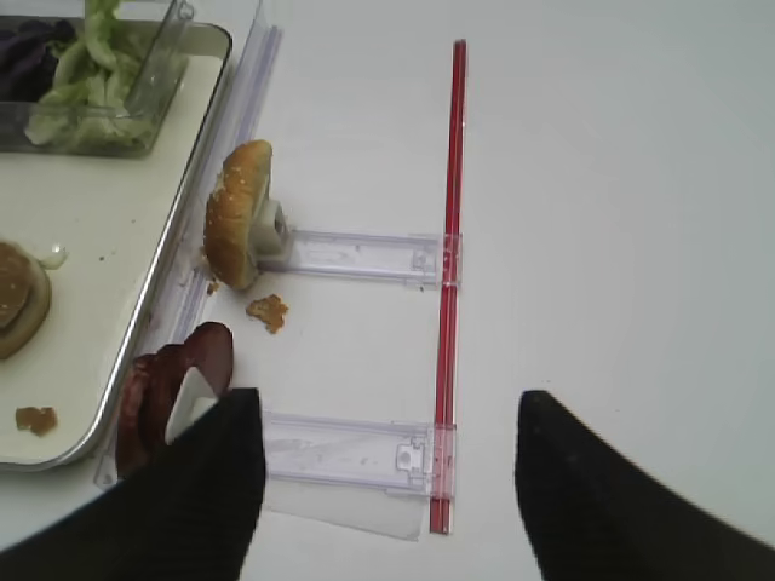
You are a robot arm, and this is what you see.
- the bun near (237, 196) left/right of gripper: Left.
- fingers to the bun near (237, 196) forward along the gripper's axis: 9in.
